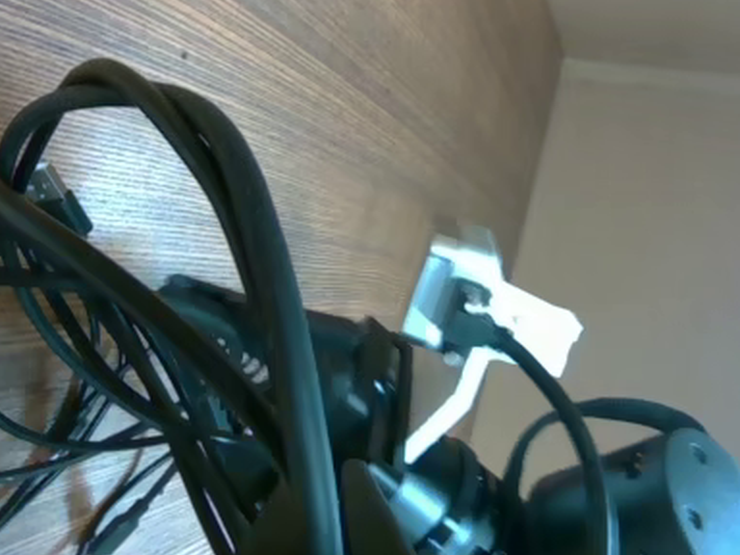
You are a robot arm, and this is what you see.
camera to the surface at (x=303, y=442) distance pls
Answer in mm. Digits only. 69
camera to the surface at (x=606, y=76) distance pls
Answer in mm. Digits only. 922
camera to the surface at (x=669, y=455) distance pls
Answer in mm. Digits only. 198
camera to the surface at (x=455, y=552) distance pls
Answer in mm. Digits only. 220
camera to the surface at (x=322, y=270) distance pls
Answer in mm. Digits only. 408
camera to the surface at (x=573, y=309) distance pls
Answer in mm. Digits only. 924
